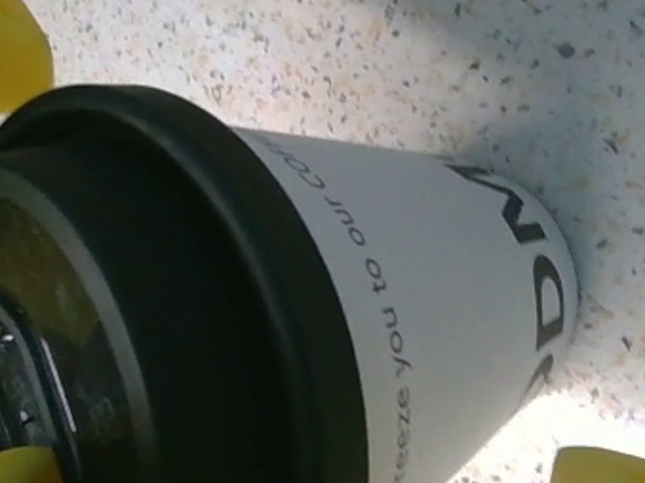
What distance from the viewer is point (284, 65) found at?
8.86 inches

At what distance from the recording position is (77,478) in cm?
8.6

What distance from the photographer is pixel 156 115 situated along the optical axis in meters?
0.095

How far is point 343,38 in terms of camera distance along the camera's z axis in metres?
0.210

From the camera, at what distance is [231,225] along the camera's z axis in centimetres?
8.7

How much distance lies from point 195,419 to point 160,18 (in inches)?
8.33

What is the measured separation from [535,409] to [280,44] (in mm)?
127

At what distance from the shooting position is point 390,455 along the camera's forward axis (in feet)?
0.317

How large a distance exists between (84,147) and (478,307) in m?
0.066

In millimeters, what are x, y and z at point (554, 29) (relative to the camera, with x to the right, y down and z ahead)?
(54, -49, 172)

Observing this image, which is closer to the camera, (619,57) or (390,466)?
(390,466)

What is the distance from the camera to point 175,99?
9.9 centimetres

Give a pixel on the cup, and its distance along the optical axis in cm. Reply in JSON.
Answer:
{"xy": [446, 295], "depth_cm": 11.3}

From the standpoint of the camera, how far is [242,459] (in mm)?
83

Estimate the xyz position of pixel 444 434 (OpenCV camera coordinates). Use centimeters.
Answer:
(1.8, 2.8, 11.1)

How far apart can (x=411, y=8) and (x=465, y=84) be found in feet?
0.087

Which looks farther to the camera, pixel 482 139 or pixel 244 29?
pixel 244 29

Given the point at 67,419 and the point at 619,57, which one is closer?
the point at 67,419
